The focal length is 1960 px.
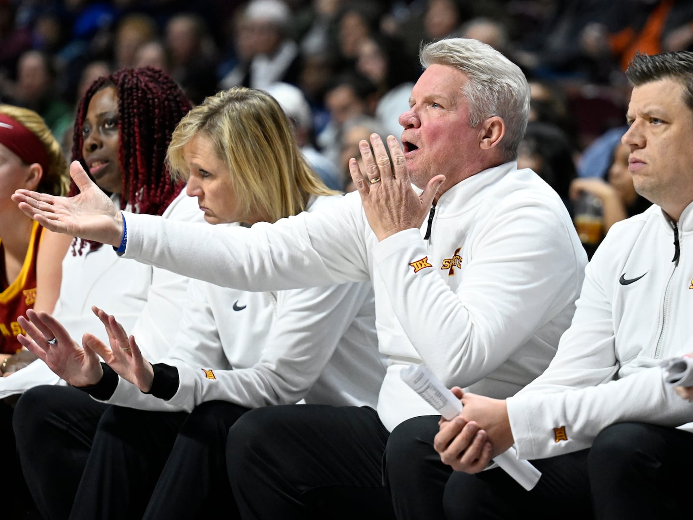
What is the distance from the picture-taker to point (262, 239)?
5793 millimetres

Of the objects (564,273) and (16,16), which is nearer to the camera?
(564,273)

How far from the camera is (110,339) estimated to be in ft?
18.0

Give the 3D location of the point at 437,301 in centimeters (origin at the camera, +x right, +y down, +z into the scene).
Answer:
(22, 10, 479)

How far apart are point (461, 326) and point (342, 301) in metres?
1.34

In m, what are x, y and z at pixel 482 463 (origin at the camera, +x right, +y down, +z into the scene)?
(0.31, 0.46, 4.46)

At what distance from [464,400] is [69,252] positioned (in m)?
3.04

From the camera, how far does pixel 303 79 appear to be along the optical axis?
16.5 meters

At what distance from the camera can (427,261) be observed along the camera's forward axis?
16.1 ft

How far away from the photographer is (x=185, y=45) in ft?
59.1

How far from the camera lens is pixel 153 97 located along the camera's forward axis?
739 cm

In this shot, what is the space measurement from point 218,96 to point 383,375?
1096mm

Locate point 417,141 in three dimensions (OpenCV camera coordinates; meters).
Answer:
(0.20, -0.34, 5.56)

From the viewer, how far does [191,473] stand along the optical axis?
5477mm

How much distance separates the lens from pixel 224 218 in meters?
6.32

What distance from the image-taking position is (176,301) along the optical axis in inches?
263

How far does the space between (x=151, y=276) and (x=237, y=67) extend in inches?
450

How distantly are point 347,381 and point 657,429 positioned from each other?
2.02 m

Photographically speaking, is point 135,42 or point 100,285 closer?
point 100,285

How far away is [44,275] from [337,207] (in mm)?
1826

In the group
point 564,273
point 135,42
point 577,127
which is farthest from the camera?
point 135,42

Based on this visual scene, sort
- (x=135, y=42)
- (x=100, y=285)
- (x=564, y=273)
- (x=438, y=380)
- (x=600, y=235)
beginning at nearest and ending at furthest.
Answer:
(x=438, y=380), (x=564, y=273), (x=100, y=285), (x=600, y=235), (x=135, y=42)

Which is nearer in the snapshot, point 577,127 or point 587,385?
point 587,385
